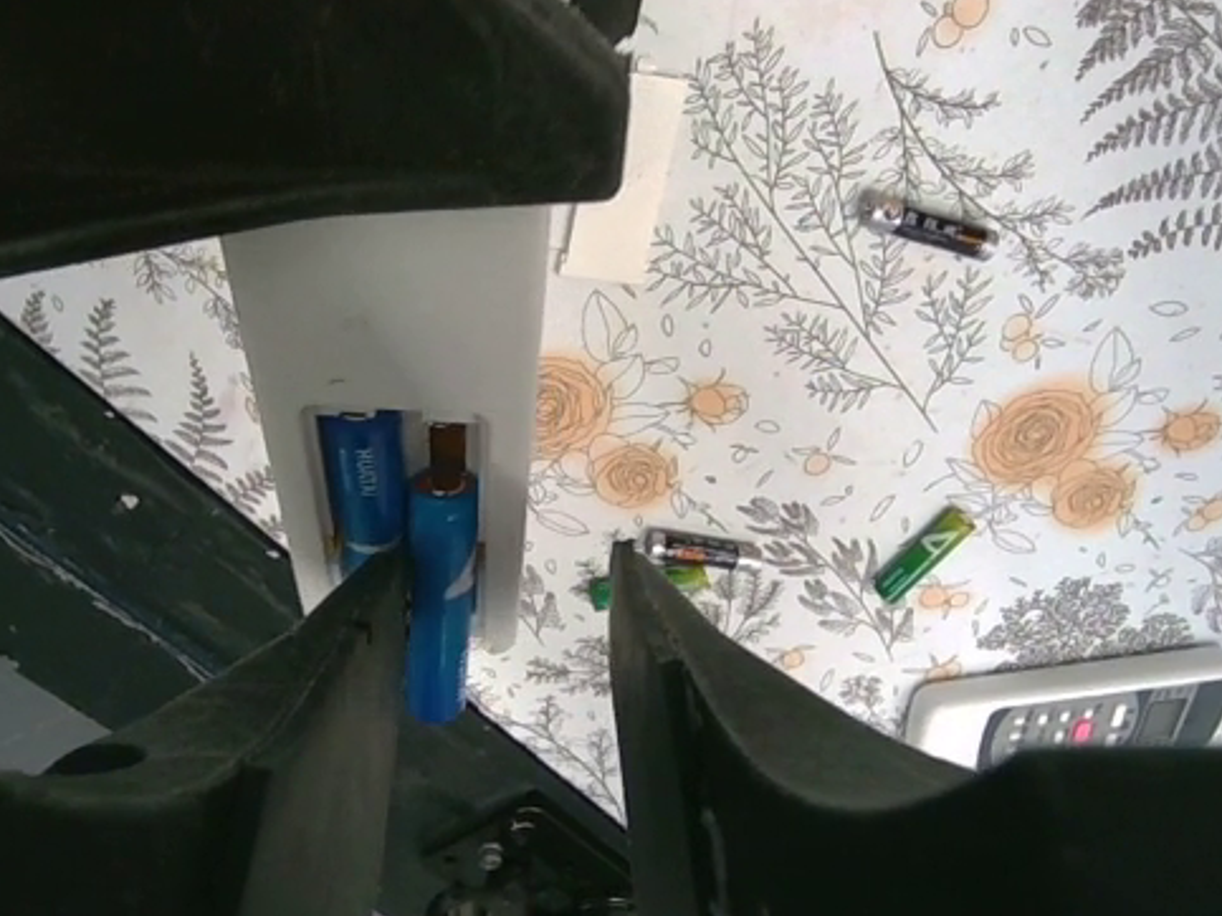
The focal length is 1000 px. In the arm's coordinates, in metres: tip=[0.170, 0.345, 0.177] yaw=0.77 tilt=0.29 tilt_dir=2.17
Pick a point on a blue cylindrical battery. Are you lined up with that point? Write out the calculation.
Blue cylindrical battery: at (360, 446)
Where the gripper would land: (507, 565)
Offset right in the image: about -0.019 m
Offset up in the image: about 0.025 m
Image right, in the arm's axes = (cos(yaw), sin(yaw)) = (cos(0.77), sin(0.77)) = (0.718, 0.696)
Image up, in the arm's axes = (-sin(yaw), cos(yaw)) = (-0.696, 0.718)
Move = offset right * image right + offset up * image up = -0.019 * (0.718, 0.696) + 0.025 * (-0.696, 0.718) = (-0.031, 0.005) m
Goal = tip + move = (0.170, 0.345) + (-0.031, 0.005) = (0.139, 0.350) m
Length of the move = sqrt((-0.031)^2 + 0.005^2) = 0.031 m
Lined up (within 0.02 m)? 0.031 >= 0.02, so no
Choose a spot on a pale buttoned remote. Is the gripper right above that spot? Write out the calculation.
Pale buttoned remote: at (1165, 697)
Where the gripper would land: (507, 565)
Offset right in the image: about 0.277 m
Offset up in the image: about -0.214 m
Image right, in the arm's axes = (cos(yaw), sin(yaw)) = (cos(0.77), sin(0.77)) = (0.718, 0.696)
Image up, in the arm's axes = (-sin(yaw), cos(yaw)) = (-0.696, 0.718)
Move = offset right * image right + offset up * image up = 0.277 * (0.718, 0.696) + (-0.214) * (-0.696, 0.718) = (0.348, 0.039) m
Goal = tip + move = (0.170, 0.345) + (0.348, 0.039) = (0.518, 0.384) m
Length of the move = sqrt(0.348^2 + 0.039^2) = 0.350 m
Lined up (within 0.02 m)? 0.350 >= 0.02, so no
